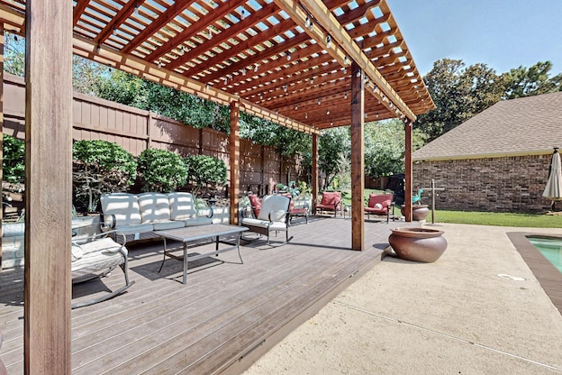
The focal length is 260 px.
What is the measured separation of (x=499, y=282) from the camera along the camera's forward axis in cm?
363

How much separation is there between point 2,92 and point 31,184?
10.7 ft

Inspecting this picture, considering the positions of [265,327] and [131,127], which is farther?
[131,127]

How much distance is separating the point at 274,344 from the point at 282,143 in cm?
888

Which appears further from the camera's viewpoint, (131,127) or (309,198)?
(309,198)

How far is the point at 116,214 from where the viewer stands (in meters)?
4.21

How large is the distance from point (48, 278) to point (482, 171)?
14.7 meters

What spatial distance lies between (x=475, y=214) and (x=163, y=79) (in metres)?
12.3

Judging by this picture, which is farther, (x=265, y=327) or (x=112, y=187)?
(x=112, y=187)

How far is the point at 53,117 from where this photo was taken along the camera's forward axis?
42.4 inches

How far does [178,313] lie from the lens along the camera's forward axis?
7.33 feet

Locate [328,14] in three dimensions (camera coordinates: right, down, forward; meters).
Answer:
(0.58, -2.11, 3.21)

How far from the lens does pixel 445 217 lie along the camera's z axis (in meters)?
10.1

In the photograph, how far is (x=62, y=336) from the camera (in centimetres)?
112

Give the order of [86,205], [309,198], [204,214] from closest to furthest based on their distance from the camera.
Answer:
[86,205] → [204,214] → [309,198]

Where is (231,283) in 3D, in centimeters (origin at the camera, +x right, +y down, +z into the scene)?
(-55, 107, 292)

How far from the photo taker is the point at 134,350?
1.72 m

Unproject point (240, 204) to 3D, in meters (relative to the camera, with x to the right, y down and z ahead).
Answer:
(-1.15, 0.47, 7.39)

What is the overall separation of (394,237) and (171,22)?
477cm

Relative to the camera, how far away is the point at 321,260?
3.84 meters

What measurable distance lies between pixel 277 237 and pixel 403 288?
261cm

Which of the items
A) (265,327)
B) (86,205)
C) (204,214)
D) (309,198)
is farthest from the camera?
(309,198)

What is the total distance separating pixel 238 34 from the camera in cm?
361
